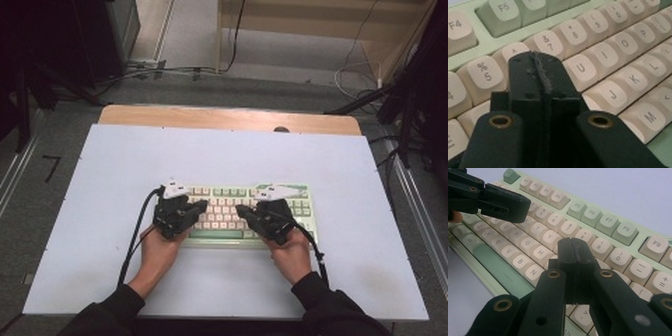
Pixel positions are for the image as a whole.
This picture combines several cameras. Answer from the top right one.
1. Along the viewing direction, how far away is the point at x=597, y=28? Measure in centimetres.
16.4 centimetres
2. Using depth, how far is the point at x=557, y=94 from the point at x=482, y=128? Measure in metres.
0.022 metres
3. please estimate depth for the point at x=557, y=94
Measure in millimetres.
77 millimetres
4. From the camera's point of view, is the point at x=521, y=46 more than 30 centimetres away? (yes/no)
no
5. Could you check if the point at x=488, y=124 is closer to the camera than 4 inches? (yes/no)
yes
